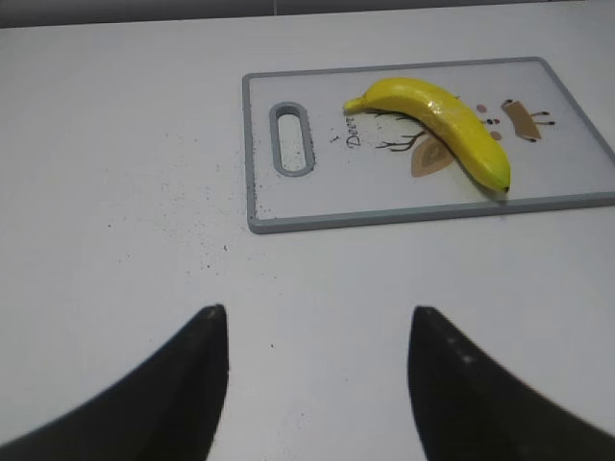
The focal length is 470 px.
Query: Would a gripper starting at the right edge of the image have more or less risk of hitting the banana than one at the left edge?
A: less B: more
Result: B
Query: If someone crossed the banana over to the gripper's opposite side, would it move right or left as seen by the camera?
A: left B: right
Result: A
